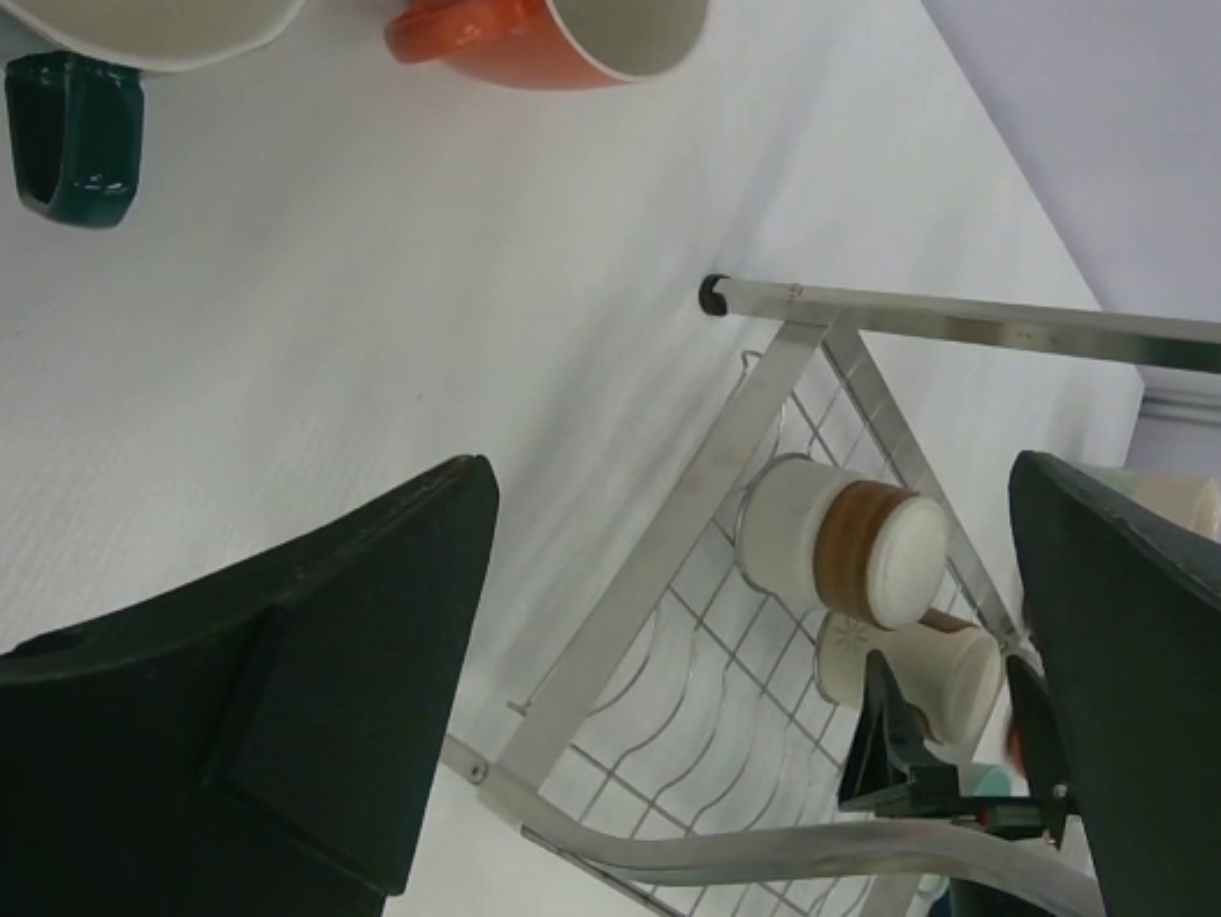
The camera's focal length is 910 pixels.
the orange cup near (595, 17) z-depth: 37 cm
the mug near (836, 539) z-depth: 43 cm
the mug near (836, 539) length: 10 cm
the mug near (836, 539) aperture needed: 6 cm
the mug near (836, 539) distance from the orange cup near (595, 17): 25 cm
